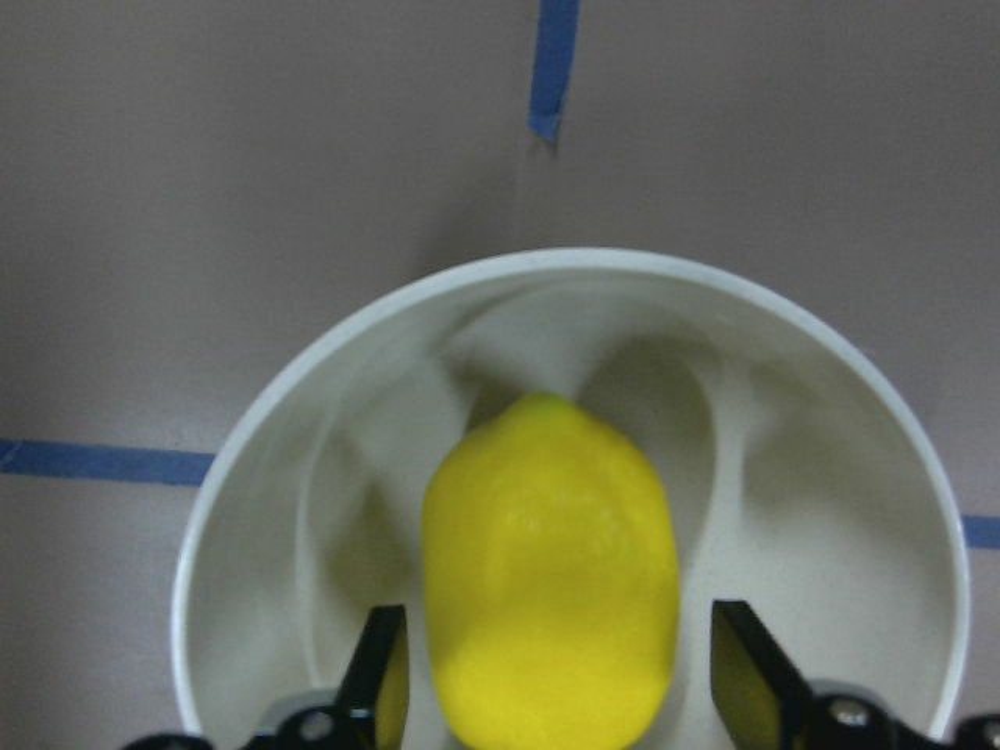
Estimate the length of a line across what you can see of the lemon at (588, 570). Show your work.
Real span ≈ 5.5 cm
Edge pixels: (425, 578), (677, 567)
Span in pixels = √((677 - 425)² + (578 - 567)²) = 252 px
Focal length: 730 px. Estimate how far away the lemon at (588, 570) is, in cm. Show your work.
Distance = focal length × real span / span in pixels = 730 × 5.5 / 252 = 15.9 cm
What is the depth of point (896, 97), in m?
0.189
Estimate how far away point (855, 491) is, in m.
0.156
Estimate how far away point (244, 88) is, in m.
0.184
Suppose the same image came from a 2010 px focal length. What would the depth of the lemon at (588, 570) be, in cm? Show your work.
Distance = focal length × real span / span in pixels = 2010 × 5.5 / 252 = 43.9 cm
